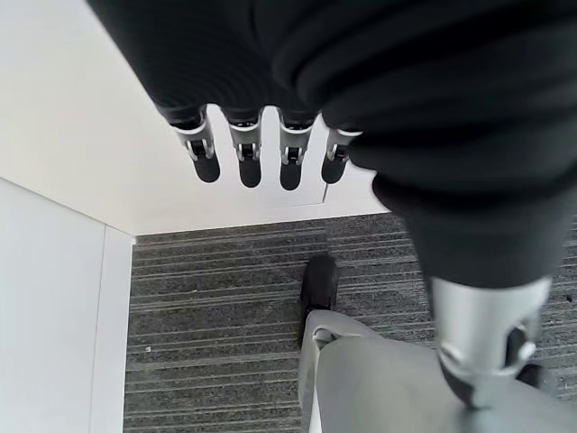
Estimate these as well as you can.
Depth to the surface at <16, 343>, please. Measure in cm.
Somewhere near 33.9 cm.
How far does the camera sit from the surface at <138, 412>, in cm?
The camera is 54.0 cm from the surface at <138, 412>.
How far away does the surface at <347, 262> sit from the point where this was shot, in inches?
Around 22.3 in.
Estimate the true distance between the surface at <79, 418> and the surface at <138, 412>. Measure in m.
Roughly 0.125 m.
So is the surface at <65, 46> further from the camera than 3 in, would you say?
yes
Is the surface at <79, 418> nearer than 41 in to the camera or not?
yes
